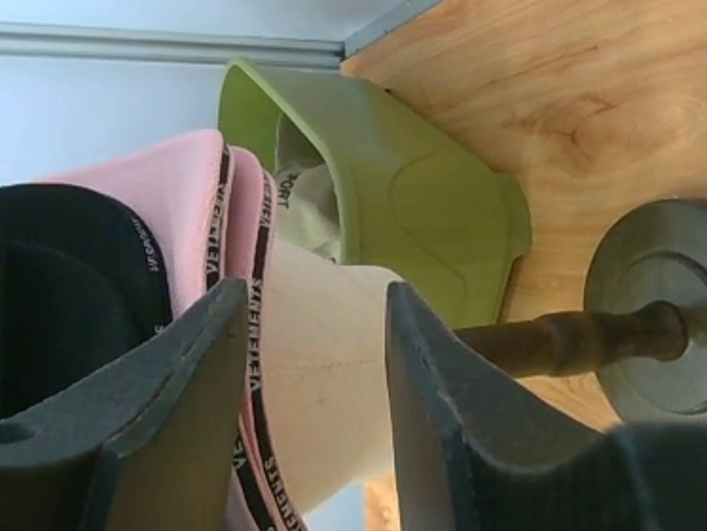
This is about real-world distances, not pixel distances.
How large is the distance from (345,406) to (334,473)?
19 mm

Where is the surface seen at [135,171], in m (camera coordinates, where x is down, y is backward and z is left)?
(-0.025, -0.192, 0.057)

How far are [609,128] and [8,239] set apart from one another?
1.376ft

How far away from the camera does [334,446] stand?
21.5cm

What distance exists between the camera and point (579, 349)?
392mm

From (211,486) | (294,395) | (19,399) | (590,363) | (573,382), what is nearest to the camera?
(211,486)

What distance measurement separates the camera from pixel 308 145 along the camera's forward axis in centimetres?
68.8

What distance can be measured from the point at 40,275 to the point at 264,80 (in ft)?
1.680

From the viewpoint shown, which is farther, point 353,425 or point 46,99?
point 46,99

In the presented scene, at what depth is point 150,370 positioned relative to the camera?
98mm

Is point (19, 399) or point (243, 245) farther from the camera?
point (243, 245)

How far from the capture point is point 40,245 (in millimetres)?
169

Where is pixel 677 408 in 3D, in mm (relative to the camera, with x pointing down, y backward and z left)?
(81, -428, -185)

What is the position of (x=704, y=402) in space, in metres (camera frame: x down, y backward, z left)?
(0.075, -0.410, -0.192)

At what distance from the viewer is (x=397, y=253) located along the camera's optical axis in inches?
20.35

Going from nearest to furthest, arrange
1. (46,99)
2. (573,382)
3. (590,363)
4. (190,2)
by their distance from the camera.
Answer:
(590,363), (573,382), (190,2), (46,99)

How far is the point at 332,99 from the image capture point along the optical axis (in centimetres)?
64.7

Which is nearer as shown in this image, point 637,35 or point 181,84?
point 637,35

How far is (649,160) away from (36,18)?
26.00 inches

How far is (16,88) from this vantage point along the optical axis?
820mm

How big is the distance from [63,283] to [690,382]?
14.31 inches

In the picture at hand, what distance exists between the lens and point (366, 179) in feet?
1.702

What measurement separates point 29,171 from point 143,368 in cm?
81.4
